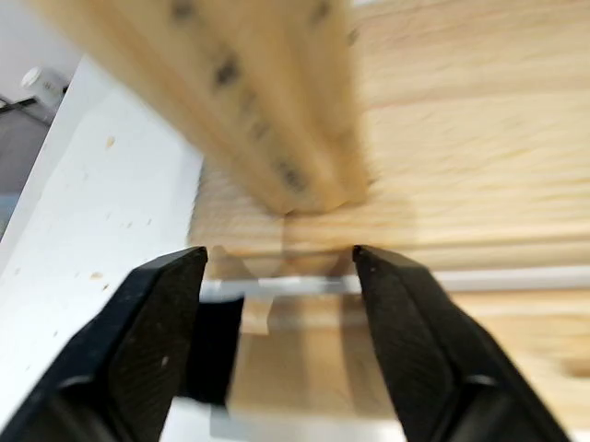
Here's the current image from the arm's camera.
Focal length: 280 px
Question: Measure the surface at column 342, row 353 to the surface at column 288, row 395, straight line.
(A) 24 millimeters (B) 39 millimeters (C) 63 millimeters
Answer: A

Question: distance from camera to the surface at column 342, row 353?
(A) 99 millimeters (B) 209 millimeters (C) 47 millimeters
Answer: A

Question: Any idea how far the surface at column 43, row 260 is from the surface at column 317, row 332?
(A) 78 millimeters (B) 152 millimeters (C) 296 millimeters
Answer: B

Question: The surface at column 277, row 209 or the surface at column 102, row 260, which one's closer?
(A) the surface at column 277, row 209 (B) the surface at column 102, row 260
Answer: A

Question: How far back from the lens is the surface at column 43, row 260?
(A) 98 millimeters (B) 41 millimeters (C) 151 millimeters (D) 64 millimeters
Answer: C

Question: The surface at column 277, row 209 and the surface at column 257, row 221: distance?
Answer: 12 millimeters

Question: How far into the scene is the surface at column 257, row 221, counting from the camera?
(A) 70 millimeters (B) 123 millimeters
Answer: B

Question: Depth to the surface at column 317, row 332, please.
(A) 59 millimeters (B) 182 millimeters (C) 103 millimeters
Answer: C

